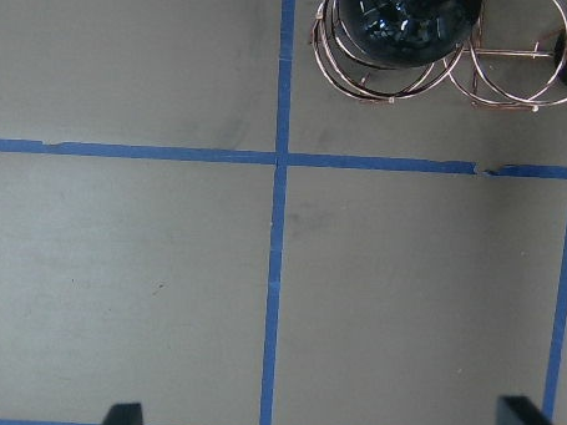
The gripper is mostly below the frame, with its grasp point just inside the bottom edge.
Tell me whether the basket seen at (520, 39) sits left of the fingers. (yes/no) No
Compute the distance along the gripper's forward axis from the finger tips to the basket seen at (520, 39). 29.7 centimetres
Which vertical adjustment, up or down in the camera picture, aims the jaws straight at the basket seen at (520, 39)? Up
